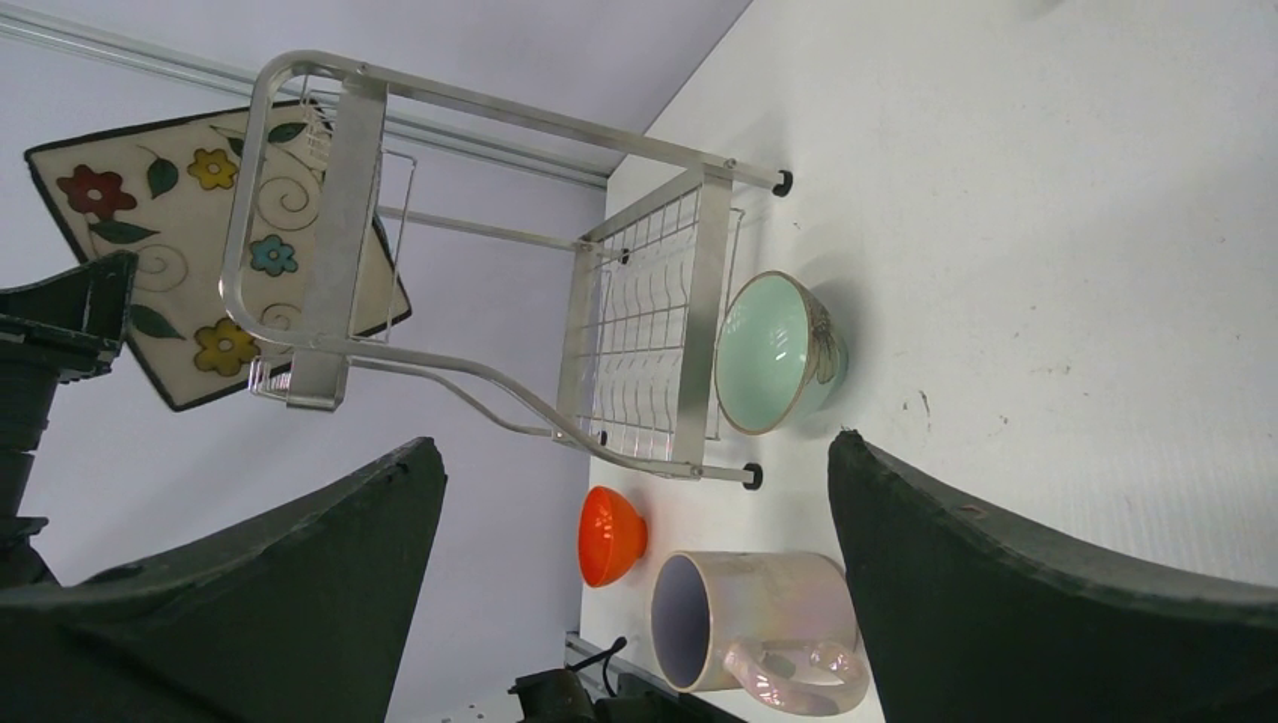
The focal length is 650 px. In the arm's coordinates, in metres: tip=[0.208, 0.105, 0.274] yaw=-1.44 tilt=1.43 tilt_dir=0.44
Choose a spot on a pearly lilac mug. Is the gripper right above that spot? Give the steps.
Pearly lilac mug: pixel (754, 618)
Where the gripper would land: (1258, 506)
Offset right in the image ≈ -0.221 m
Offset up in the image ≈ -0.044 m
Image right, in the arm's axes = (cos(yaw), sin(yaw)) = (cos(-1.44), sin(-1.44)) = (0.130, -0.991)
Image up, in the arm's axes = (-sin(yaw), cos(yaw)) = (0.991, 0.130)
Move = offset right * image right + offset up * image up = -0.221 * (0.130, -0.991) + (-0.044) * (0.991, 0.130) = (-0.072, 0.213) m
Target = tip + move = (0.208, 0.105) + (-0.072, 0.213) = (0.136, 0.318) m
Length of the move = sqrt((-0.072)^2 + 0.213^2) = 0.225 m
Lined up (within 0.02 m)? 0.225 >= 0.02, so no
